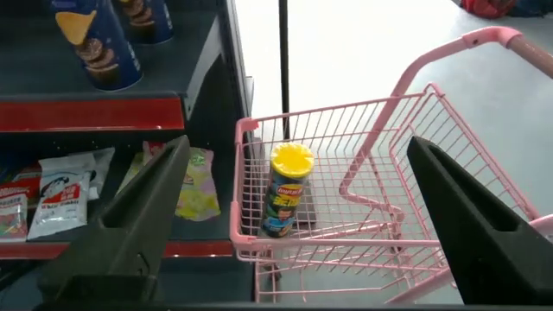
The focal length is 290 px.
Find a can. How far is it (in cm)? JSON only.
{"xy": [292, 158], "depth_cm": 44.9}
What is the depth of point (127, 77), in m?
0.377
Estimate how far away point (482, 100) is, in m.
2.032
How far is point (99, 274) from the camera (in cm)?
6.4
